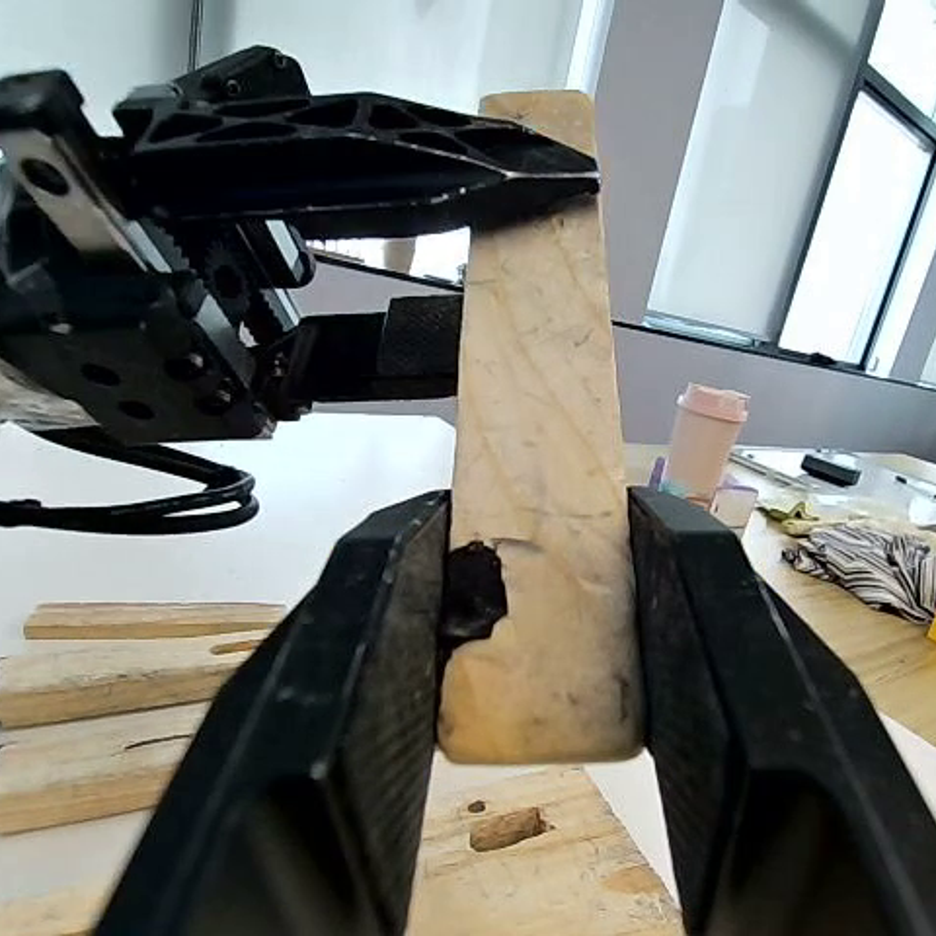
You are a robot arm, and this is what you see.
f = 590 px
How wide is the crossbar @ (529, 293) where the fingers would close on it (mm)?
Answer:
The crossbar @ (529, 293): about 28 mm.
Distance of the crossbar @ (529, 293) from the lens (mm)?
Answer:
Depth: 118 mm.
